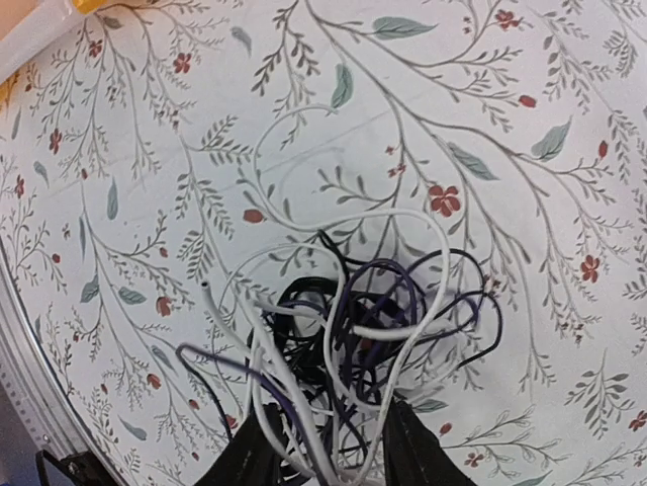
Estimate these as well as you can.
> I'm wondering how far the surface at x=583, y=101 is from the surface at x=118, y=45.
28.5 cm
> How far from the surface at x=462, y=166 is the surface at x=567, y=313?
9.6 cm
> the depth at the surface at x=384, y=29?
15.1 cm
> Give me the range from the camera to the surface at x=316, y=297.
16.8 cm
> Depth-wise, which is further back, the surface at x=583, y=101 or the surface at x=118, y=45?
the surface at x=118, y=45
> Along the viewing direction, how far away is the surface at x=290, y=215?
16.8 cm
